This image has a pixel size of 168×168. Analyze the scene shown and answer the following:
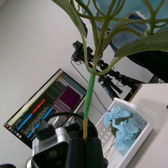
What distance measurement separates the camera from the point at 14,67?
211.4 cm

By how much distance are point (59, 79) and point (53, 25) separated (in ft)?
3.018

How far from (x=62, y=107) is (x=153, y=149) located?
1614 mm

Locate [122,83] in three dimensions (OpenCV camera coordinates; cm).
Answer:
(29.4, -0.3, 106.6)

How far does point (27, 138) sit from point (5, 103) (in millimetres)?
705

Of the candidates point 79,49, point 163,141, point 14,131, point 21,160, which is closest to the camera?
point 163,141

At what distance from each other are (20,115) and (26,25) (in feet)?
4.640

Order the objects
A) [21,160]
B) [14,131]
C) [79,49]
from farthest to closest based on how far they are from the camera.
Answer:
[21,160] → [14,131] → [79,49]

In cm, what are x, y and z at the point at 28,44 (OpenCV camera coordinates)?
(-88.8, -64.1, 215.5)

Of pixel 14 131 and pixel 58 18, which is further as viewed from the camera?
pixel 58 18

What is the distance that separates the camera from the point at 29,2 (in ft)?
7.102

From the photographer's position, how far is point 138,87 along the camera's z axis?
0.905 meters

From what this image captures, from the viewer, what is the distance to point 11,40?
2121 mm

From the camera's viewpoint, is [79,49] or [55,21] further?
[55,21]

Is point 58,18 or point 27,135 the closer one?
point 27,135

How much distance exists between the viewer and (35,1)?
7.132 feet

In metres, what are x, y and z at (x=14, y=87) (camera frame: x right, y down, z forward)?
(-1.068, 0.050, 2.101)

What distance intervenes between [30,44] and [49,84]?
734 millimetres

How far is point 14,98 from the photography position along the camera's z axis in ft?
6.850

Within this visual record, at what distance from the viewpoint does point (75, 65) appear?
7.431 feet

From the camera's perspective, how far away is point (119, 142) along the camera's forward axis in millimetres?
565

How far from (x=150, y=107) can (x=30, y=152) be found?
200.5 cm

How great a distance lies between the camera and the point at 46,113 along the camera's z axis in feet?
6.195
